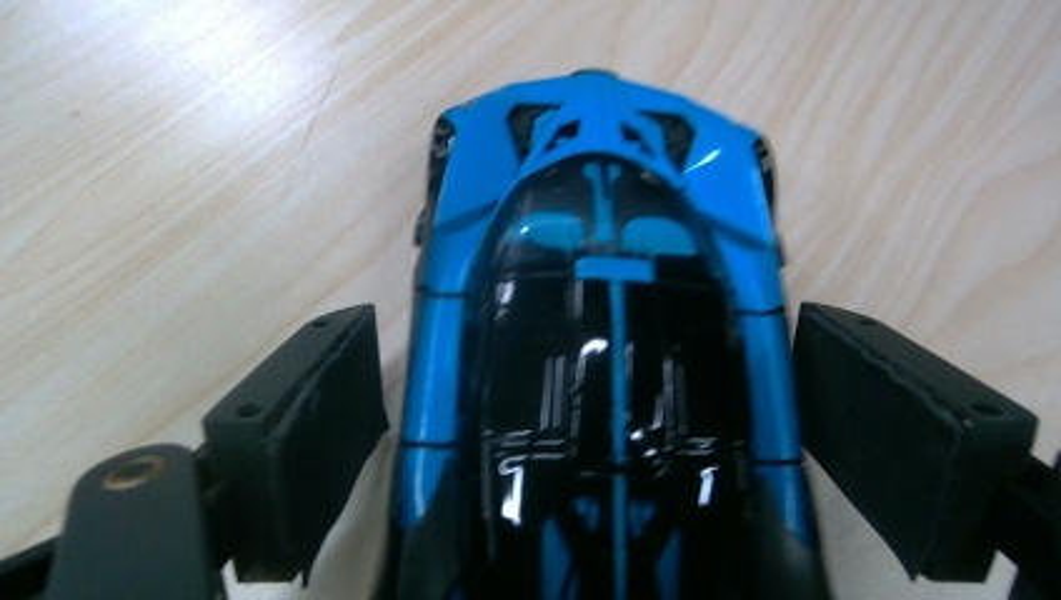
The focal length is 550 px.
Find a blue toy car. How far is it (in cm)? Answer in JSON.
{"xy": [599, 481], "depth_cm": 6.7}
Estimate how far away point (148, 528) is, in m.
0.051
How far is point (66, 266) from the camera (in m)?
0.117
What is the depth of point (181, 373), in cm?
10.8
